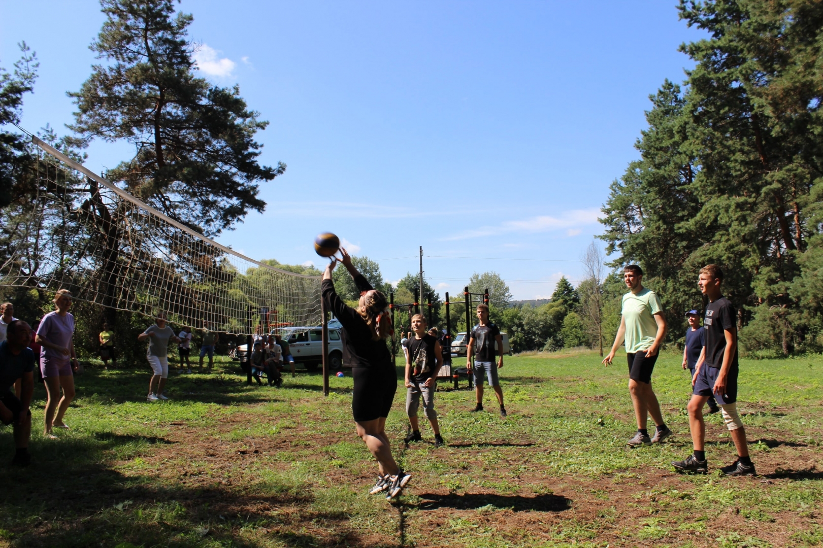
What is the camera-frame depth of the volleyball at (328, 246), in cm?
488.3
